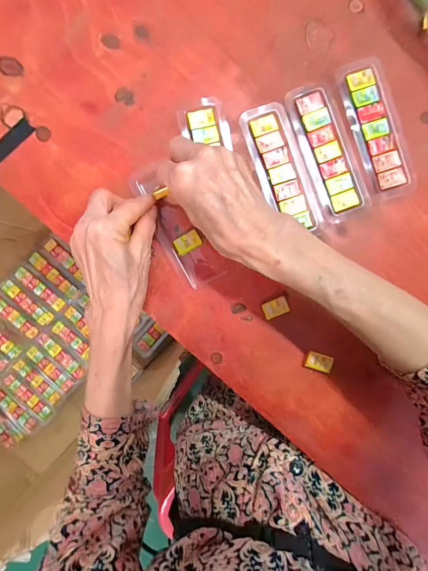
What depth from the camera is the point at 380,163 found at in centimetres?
30.8

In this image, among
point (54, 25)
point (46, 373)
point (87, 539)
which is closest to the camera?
point (87, 539)

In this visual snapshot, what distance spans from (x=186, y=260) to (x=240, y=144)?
127 millimetres

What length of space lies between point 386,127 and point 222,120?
163 mm

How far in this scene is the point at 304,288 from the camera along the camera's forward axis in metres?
0.23

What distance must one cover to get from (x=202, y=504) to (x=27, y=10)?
0.56 m

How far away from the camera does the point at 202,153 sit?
0.21 metres

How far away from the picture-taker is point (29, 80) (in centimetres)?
30.0

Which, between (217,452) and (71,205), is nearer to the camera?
(71,205)

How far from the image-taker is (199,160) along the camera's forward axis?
0.702 feet

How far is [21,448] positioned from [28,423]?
12.0cm

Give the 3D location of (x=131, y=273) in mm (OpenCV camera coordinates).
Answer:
(-70, -10, 250)

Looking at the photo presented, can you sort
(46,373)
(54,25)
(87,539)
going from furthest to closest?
(46,373) → (54,25) → (87,539)

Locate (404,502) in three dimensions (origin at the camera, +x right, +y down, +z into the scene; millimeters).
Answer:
(200, 230, 333)

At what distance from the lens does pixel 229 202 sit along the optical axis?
0.22 metres

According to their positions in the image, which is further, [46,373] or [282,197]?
[46,373]

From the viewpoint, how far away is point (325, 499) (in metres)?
0.32

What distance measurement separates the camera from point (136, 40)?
301 millimetres

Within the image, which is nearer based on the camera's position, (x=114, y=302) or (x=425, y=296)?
(x=114, y=302)

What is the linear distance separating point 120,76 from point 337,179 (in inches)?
9.63

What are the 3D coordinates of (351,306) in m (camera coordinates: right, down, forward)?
(0.100, 0.015, 0.227)

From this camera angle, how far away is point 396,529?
322 mm

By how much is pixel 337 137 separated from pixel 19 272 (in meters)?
0.64
